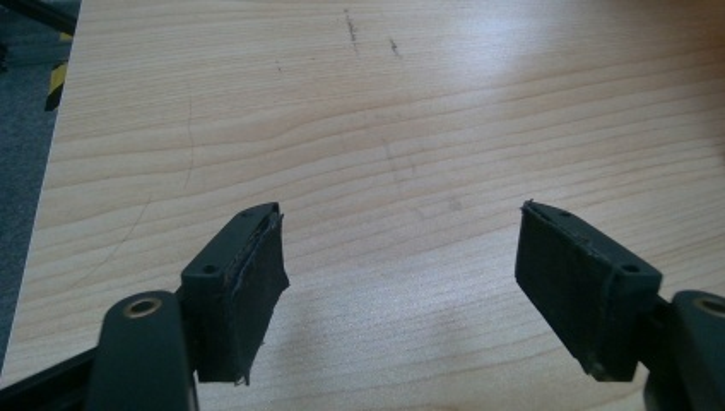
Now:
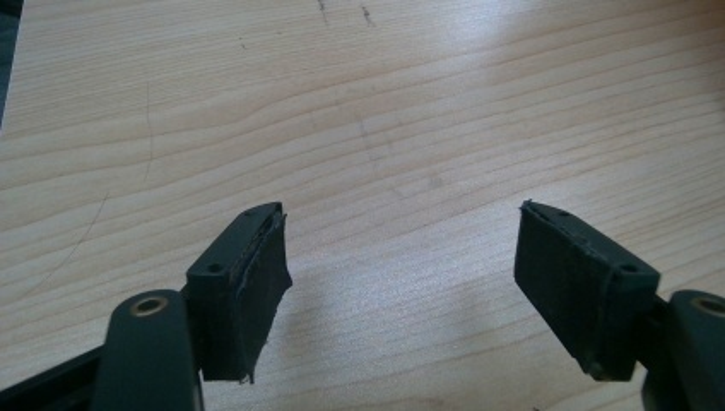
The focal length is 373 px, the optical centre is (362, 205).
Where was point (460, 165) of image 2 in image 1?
[478, 191]
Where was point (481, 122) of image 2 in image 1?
[498, 152]
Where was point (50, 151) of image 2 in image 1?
[98, 155]
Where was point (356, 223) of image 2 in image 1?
[381, 239]
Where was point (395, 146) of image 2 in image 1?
[418, 170]
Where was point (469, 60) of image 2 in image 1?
[488, 95]
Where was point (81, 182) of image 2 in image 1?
[125, 185]
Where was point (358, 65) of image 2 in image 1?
[385, 93]
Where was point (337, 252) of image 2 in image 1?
[363, 265]
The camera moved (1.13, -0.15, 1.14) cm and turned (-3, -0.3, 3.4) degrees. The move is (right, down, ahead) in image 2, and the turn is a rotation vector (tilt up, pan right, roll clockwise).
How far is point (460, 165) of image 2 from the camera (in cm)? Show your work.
Match in image 1: (478, 191)
Lens distortion: small
Corrected for the turn = (478, 191) rotated by (3, 0.3, -3.4) degrees = (479, 164)
Shift in x = 479 − 460 = 19 px
Pixels from centre = 479 − 362 = 117 px
Depth = (focal length × move right − pixels from centre × move ahead) ÷ shift = (373 × 1.13 − 117 × 1.14) ÷ 19 = (421.49 − 133.38) ÷ 19 = 288.11 ÷ 19 = 15.2 cm
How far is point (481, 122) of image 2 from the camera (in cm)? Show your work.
Match in image 1: (498, 152)
Lens distortion: small
Corrected for the turn = (498, 152) rotated by (3, 0.3, -3.4) degrees = (498, 124)
Shift in x = 498 − 481 = 17 px
Pixels from centre = 498 − 362 = 136 px
Depth = (focal length × move right − pixels from centre × move ahead) ÷ shift = (373 × 1.13 − 136 × 1.14) ÷ 17 = (421.49 − 155.04) ÷ 17 = 266.45 ÷ 17 = 15.7 cm
